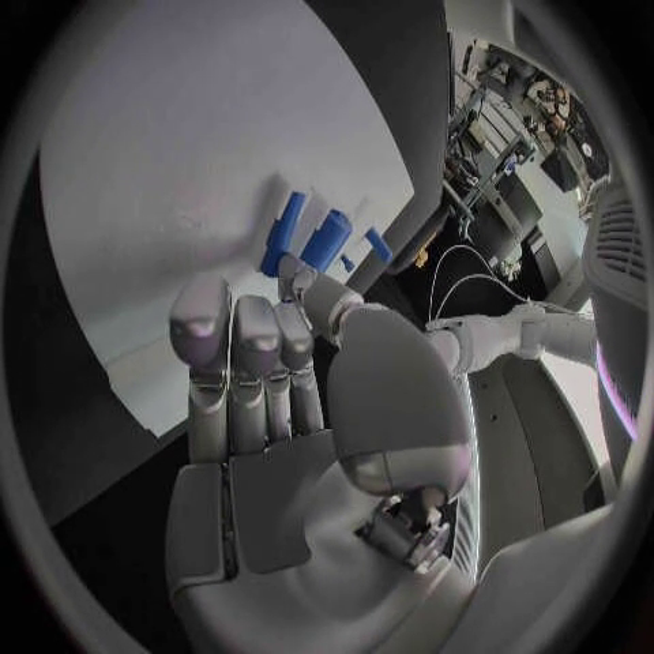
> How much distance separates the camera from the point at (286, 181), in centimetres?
The camera is 9.8 centimetres from the point at (286, 181).
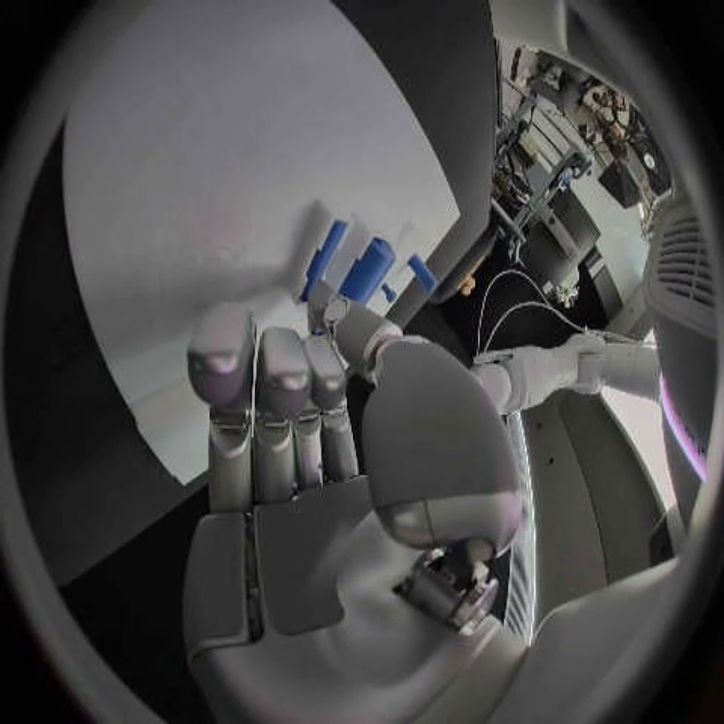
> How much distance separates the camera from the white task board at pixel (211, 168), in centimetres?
The camera is 4.9 centimetres from the white task board at pixel (211, 168).
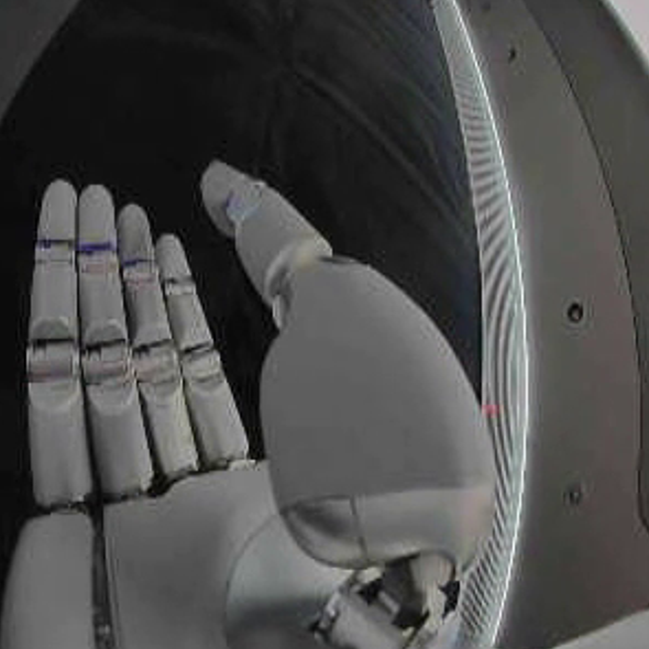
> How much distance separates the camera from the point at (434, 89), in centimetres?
The camera is 173.4 centimetres from the point at (434, 89).
